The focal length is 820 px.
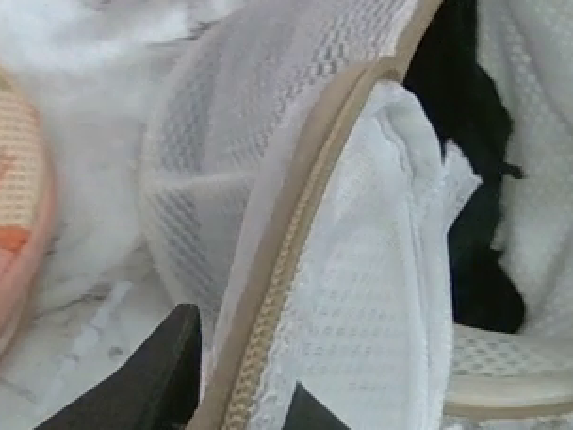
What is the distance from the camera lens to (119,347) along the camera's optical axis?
32.0 centimetres

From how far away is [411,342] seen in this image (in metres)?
0.19

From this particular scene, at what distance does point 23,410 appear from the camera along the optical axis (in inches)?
11.91

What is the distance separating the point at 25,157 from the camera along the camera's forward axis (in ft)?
0.89

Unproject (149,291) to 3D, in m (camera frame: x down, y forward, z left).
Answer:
(0.031, 0.326, 0.055)

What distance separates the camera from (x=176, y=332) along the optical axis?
5.04 inches

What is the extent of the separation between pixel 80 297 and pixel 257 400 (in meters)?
0.23

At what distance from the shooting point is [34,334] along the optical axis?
305mm

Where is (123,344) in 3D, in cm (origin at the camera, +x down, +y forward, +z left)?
(5.1, 32.0, 6.5)

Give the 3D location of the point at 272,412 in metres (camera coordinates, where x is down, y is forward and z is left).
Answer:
(0.023, 0.094, 0.002)

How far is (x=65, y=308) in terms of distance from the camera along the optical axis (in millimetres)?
310

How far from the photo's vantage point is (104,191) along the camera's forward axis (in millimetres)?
319

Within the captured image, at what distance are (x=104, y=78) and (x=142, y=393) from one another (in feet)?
0.78

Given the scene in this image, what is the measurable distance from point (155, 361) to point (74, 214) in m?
0.21

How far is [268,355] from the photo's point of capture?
0.10 metres
